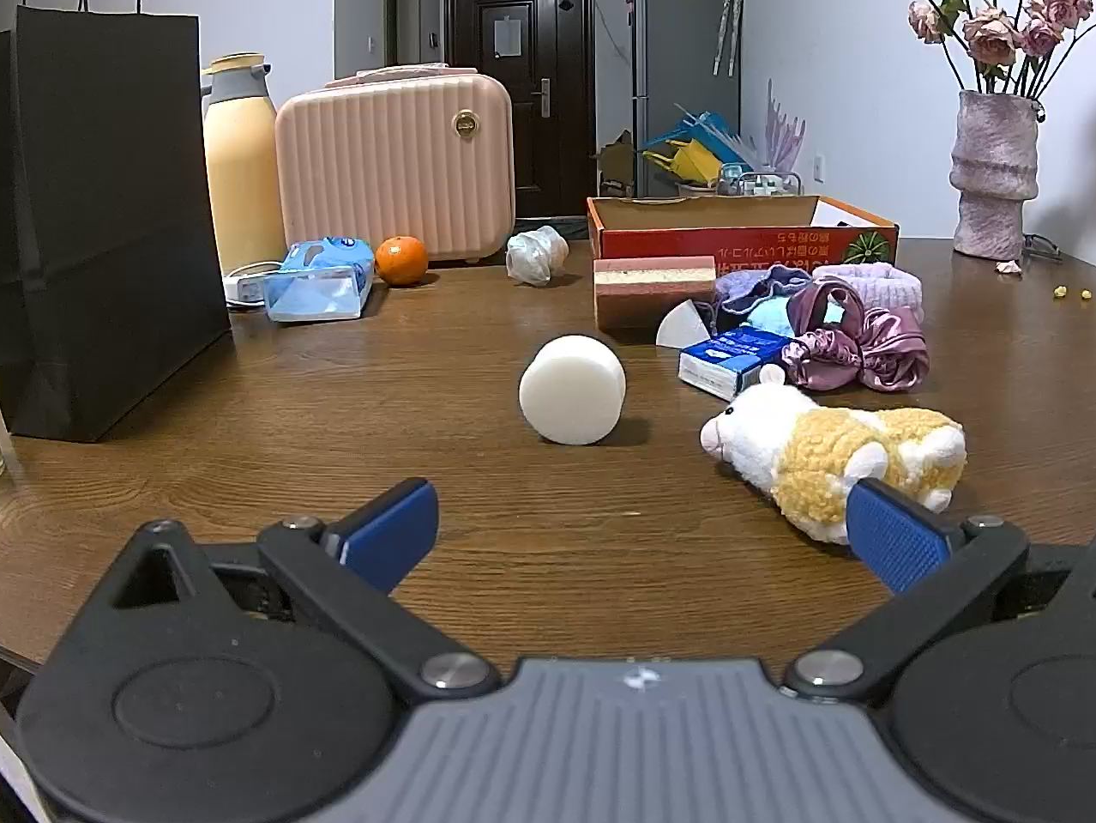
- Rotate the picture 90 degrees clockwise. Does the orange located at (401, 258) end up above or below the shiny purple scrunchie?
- Above.
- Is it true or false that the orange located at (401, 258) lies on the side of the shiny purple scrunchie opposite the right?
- True.
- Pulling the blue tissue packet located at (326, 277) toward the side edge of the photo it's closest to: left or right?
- Left.
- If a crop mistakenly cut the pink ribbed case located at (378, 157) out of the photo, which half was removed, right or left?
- Left.
